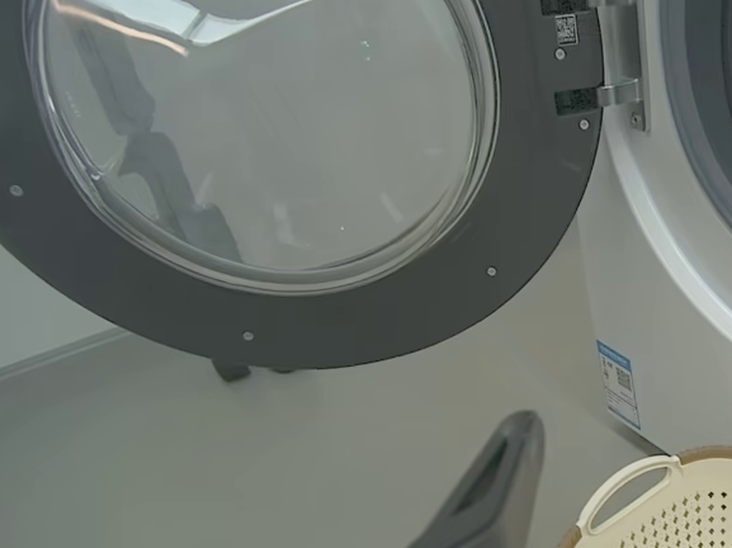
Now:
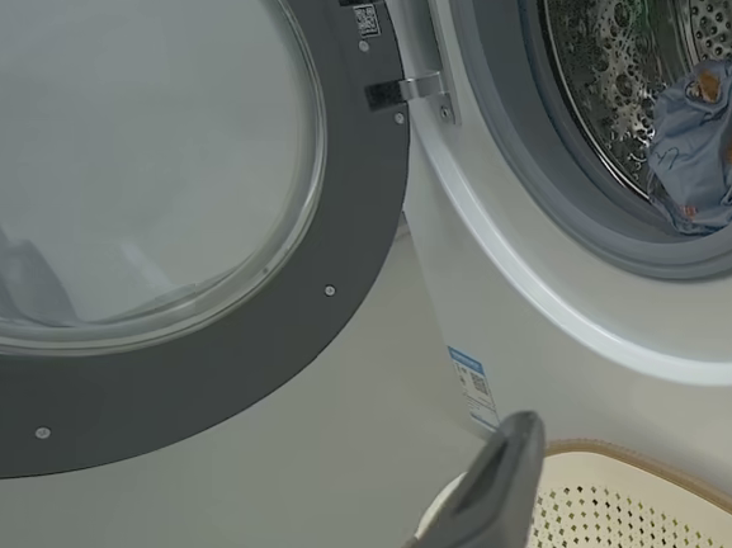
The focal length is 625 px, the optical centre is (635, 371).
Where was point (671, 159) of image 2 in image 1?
out of view
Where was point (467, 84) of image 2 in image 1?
[663, 90]
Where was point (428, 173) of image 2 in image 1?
[609, 176]
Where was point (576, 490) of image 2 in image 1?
[720, 495]
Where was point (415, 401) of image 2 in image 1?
[549, 387]
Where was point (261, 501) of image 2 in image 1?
[410, 469]
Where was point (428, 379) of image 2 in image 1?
[561, 367]
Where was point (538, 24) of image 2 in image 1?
out of view
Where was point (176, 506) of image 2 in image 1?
[334, 465]
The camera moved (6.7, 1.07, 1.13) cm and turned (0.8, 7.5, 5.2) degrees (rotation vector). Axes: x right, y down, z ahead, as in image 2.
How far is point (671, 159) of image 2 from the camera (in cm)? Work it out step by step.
Same point in image 1: out of view, so can't triangulate
Depth ≈ 45.7 cm
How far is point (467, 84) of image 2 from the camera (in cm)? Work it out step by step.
Same point in image 1: (663, 90)
Lens distortion: small
Without the rotation = (663, 90) rotated by (-0.8, -7.5, -5.2) degrees = (556, 101)
Shift in x = 556 − 467 = 89 px
Pixels from centre = 556 − 635 = -79 px
Depth = (focal length × move right − pixels from centre × move ahead) / shift = (625 × 6.7 − (-79) × 1.13) / 89 = (4187.5 − (-89.27)) / 89 = 4276.77 / 89 = 48.1 cm
